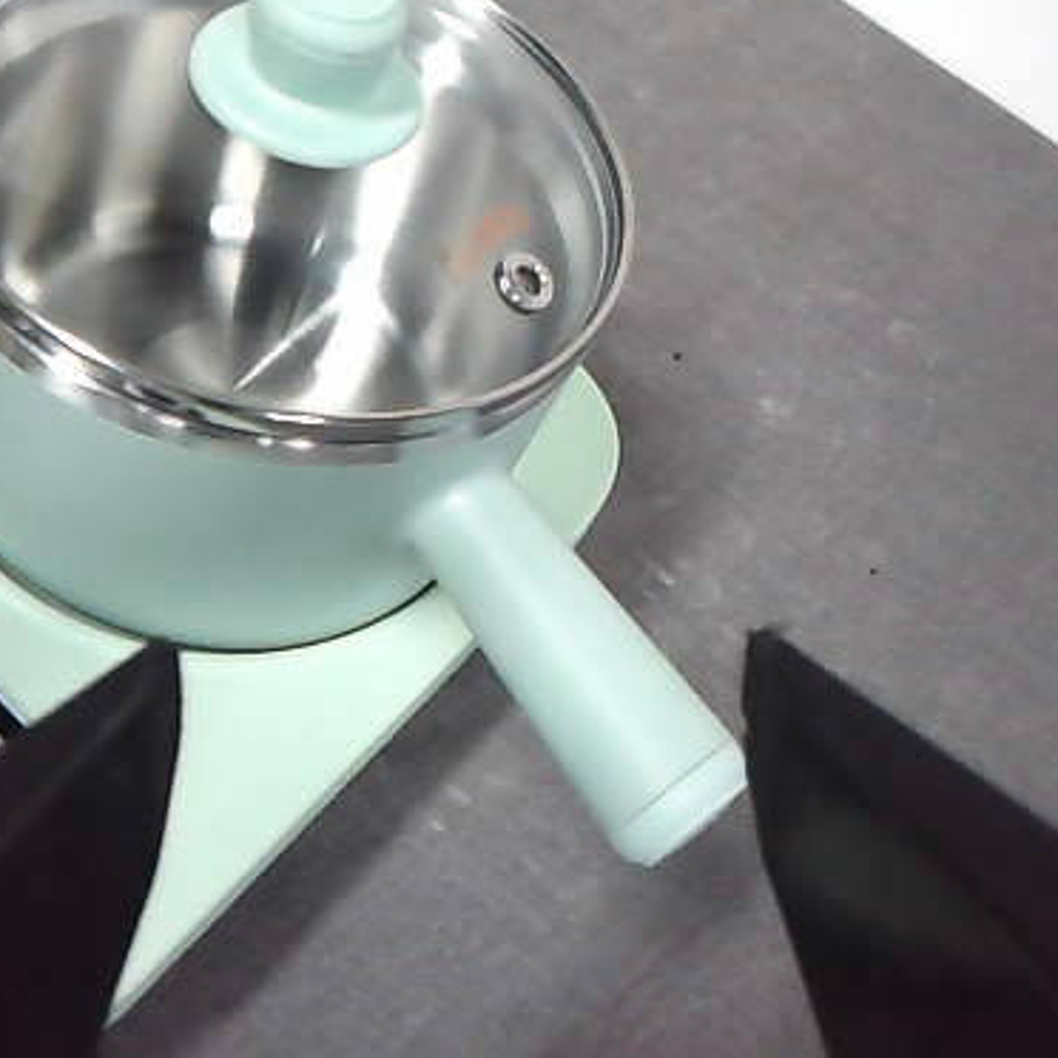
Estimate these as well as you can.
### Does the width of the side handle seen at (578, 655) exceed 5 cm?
no

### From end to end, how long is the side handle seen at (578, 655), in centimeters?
8.2

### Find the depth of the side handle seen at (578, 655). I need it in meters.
0.251

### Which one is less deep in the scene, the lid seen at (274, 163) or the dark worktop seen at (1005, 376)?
lid

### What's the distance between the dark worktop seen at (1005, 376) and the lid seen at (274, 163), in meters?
0.379

